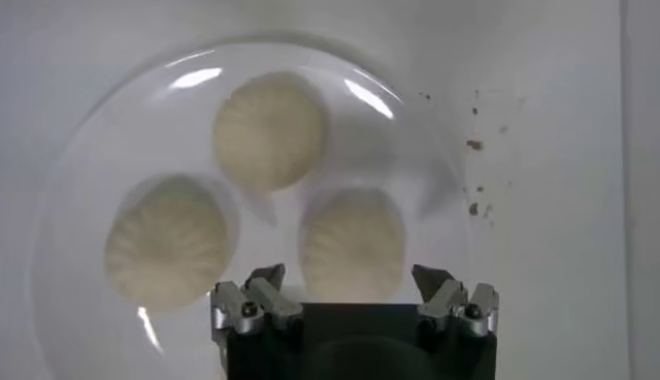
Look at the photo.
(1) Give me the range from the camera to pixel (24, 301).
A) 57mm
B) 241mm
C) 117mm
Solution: B) 241mm
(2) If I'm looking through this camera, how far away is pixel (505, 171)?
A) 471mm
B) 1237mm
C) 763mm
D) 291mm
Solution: D) 291mm
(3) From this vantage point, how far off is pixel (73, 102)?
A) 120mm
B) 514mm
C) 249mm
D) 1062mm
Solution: C) 249mm
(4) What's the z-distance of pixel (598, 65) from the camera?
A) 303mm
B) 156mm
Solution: A) 303mm
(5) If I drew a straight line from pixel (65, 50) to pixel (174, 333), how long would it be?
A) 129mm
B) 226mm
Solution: B) 226mm
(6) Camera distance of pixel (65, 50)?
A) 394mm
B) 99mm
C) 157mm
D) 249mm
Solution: D) 249mm
